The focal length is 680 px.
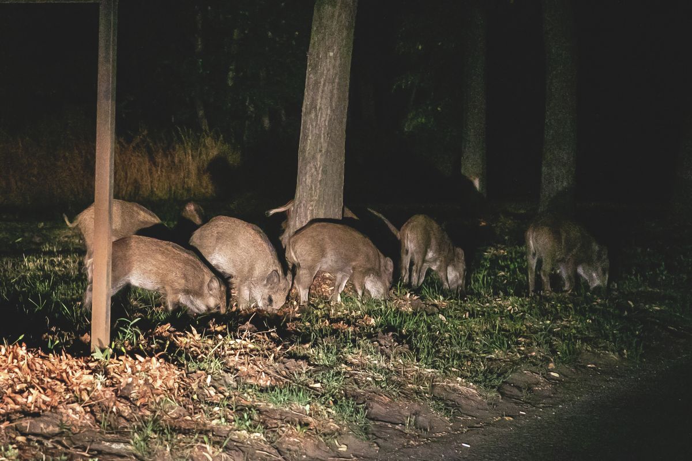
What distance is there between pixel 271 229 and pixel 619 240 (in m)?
6.61

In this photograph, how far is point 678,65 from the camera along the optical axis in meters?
23.0

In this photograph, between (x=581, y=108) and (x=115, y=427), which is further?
(x=581, y=108)

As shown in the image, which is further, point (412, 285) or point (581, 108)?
point (581, 108)

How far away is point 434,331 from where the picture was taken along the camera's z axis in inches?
266

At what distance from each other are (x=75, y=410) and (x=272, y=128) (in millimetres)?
22027

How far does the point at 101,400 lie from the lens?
4.32 meters

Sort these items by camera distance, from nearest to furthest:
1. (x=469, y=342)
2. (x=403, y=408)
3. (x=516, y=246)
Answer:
1. (x=403, y=408)
2. (x=469, y=342)
3. (x=516, y=246)

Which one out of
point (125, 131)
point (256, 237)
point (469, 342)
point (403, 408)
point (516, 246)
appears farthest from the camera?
point (125, 131)

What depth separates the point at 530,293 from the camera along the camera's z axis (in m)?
8.50

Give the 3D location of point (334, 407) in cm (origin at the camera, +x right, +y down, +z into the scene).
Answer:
(-8, 121, 468)

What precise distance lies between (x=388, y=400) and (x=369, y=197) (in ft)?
46.0

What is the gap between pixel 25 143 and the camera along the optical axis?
15.7m

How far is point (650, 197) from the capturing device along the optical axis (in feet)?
77.2

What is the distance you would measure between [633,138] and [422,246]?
25.8 meters

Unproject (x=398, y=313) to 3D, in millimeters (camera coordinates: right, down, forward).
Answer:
(546, 865, 7160)

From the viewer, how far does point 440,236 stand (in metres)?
9.23

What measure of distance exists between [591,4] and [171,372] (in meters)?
18.2

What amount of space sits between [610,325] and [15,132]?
48.8 ft

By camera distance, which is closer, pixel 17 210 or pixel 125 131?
pixel 17 210

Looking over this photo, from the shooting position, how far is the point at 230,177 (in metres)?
17.9

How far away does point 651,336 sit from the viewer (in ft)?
23.7

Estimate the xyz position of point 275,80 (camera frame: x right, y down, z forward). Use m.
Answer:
(-2.28, -4.84, 22.06)
